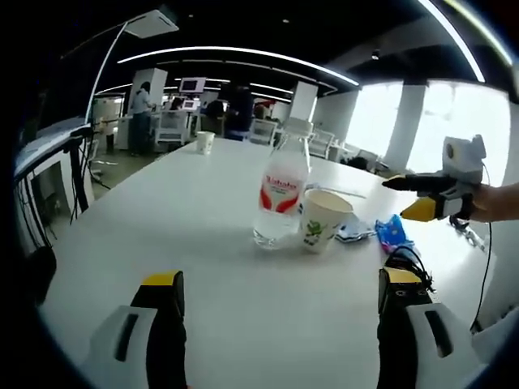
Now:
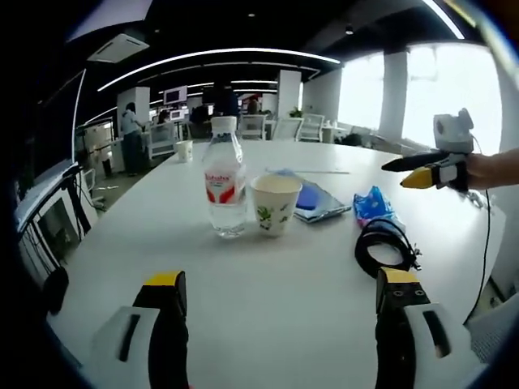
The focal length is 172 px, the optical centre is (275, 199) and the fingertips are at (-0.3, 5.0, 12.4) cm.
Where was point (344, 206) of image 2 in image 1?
[371, 230]
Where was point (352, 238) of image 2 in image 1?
[379, 263]
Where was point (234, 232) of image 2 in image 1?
[274, 243]
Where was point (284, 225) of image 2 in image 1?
[327, 243]
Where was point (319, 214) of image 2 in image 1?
[354, 235]
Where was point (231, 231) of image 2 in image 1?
[272, 241]
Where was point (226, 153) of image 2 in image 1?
[295, 160]
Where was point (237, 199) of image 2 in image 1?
[295, 210]
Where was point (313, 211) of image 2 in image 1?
[346, 232]
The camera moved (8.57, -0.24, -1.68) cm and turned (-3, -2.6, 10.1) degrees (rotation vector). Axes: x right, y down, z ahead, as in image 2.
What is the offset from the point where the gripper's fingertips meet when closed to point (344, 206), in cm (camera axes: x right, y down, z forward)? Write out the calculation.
In image 1: (371, 230)
Lens distortion: too large to triangulate
Depth ≈ 33.4 cm
Right of the camera ≈ 14.2 cm
Down from the camera ≈ 1.3 cm
Offset = (right, down, depth) − fingertips = (14.2, 1.3, 33.4) − (-0.3, 5.0, 12.4) = (14.5, -3.7, 21.0) cm
Between the fingers? no
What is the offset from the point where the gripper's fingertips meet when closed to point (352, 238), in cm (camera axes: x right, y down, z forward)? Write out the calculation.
In image 1: (379, 263)
Lens distortion: too large to triangulate
Depth ≈ 26.7 cm
Right of the camera ≈ 13.2 cm
Down from the camera ≈ 6.6 cm
Offset = (right, down, depth) − fingertips = (13.2, 6.6, 26.7) − (-0.3, 5.0, 12.4) = (13.5, 1.6, 14.3) cm
Between the fingers? no
